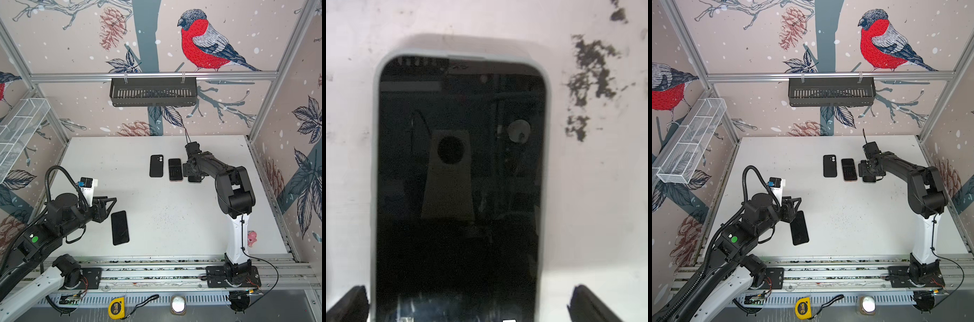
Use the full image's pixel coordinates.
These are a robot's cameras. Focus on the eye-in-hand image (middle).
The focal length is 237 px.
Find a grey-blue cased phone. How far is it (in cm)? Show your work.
Location: (459, 174)
Edges: (375, 214), (539, 220)
Span in pixels = sqrt((539 - 375)^2 + (220 - 214)^2) = 164 px
True span ≈ 7.1 cm
Depth = focal length * true span / span in pixels = 237 * 7.1 / 164 = 10.3 cm
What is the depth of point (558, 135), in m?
0.12
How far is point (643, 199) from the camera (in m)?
0.12
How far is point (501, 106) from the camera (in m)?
0.10
